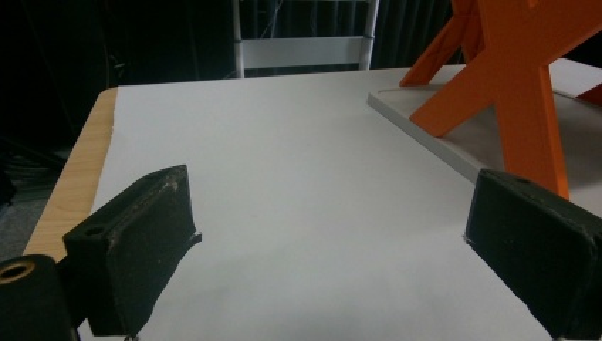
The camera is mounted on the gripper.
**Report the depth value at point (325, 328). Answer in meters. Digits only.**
0.133

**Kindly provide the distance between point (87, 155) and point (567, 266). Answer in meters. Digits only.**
0.322

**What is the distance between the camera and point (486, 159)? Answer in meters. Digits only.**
0.234

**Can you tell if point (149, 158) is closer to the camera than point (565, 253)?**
no

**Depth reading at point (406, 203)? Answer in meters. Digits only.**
0.203

